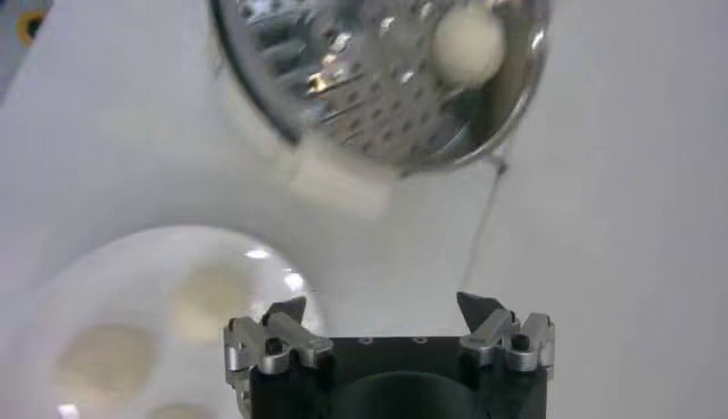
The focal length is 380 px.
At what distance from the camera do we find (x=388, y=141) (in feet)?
1.185

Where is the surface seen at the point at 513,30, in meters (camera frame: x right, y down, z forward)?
(0.146, -0.185, 0.370)

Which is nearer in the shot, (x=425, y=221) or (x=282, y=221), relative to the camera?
(x=282, y=221)

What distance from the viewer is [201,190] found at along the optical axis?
422 mm

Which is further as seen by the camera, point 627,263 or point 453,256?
point 453,256

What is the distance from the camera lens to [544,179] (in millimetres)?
571

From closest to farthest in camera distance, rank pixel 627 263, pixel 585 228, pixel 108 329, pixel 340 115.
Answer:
pixel 340 115 < pixel 108 329 < pixel 627 263 < pixel 585 228

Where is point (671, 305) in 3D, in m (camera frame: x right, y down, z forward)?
(0.340, 0.099, 0.414)

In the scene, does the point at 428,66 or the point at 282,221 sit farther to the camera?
the point at 282,221

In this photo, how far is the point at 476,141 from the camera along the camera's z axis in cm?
34.3

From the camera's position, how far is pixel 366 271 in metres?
0.512

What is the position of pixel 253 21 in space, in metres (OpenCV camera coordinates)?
(-0.091, -0.156, 0.298)

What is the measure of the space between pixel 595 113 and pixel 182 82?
551mm

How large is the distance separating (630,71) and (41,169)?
72.2 centimetres

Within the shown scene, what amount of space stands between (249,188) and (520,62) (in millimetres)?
322

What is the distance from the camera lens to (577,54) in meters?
0.601

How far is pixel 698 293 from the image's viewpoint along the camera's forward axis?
0.406 m

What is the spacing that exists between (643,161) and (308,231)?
0.431 m

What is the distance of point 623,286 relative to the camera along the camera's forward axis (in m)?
0.445

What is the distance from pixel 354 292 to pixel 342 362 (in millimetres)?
358

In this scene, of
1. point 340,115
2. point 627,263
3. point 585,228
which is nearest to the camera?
point 340,115

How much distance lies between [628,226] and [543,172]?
0.497ft

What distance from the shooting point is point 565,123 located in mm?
573
